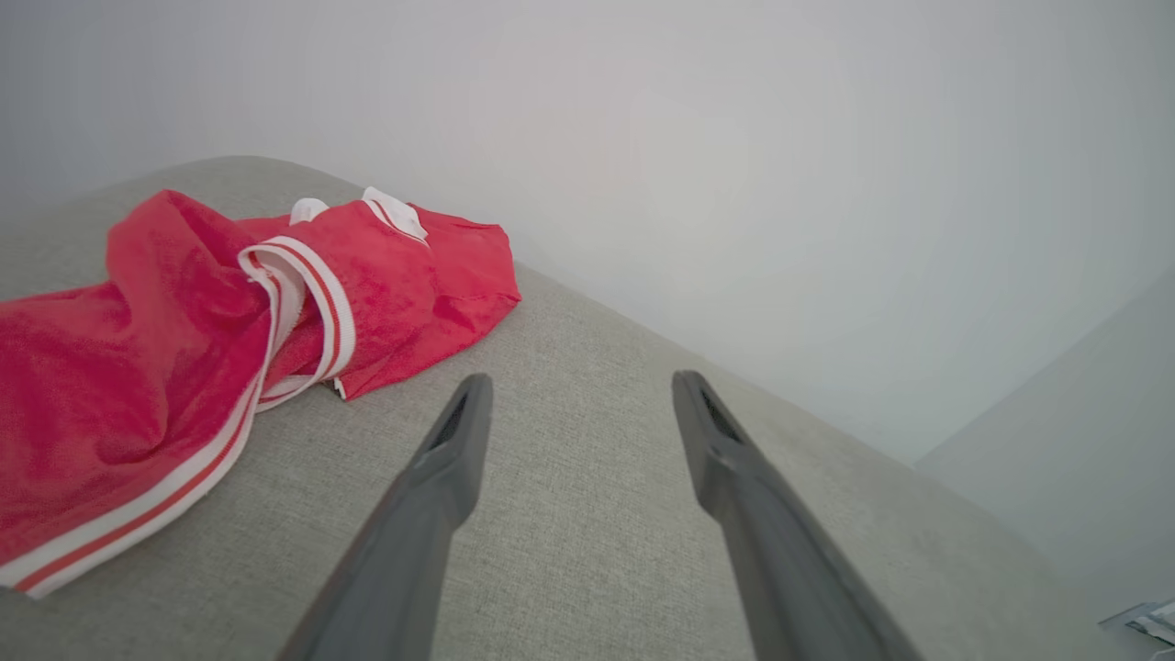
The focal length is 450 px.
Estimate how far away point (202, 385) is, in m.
0.195
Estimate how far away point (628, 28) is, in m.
0.456
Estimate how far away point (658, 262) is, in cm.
59.2
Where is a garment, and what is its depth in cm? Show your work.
Location: (184, 321)
Opposite edges: (135, 209), (255, 413)
Apparent span = √((255 - 135)² + (413 - 209)²) = 237 px
Actual span ≈ 9.9 cm
Distance = focal length × actual span / apparent span = 450 × 9.9 / 237 = 18.8 cm
